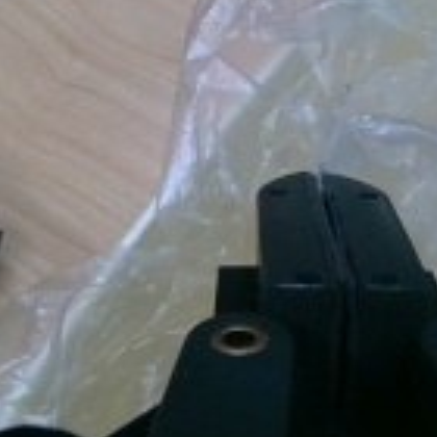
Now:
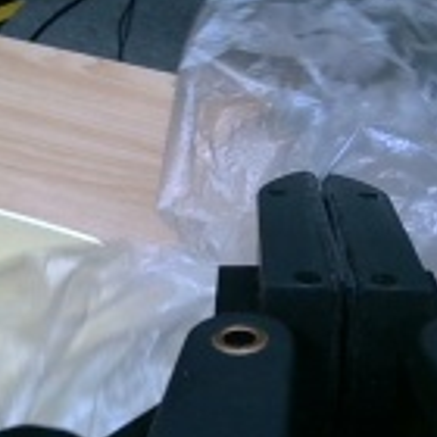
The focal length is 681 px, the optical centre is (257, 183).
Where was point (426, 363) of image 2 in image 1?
on the gripper
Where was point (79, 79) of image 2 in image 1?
out of view
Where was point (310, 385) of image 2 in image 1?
on the gripper
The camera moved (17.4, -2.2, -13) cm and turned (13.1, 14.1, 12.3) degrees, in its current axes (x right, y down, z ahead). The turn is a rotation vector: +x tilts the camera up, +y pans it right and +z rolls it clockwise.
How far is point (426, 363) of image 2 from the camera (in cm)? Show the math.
Match in image 1: it moves with the camera, so can't triangulate
Estimated depth ≈ 6.8 cm
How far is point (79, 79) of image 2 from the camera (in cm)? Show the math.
Match in image 1: out of view, so can't triangulate
Estimated depth ≈ 53.8 cm
